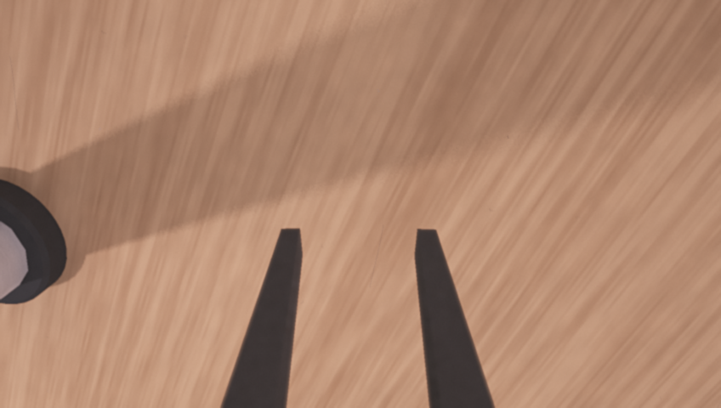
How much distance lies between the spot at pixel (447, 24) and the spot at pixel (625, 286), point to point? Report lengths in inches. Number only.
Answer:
7.4
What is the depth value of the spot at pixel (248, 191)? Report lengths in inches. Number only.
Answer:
12.5
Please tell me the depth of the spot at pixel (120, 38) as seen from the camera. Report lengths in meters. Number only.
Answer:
0.290
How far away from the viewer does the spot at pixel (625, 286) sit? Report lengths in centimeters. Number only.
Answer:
30.8
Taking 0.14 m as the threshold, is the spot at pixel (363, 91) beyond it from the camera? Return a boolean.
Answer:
true
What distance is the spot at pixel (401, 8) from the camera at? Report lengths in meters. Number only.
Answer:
0.262
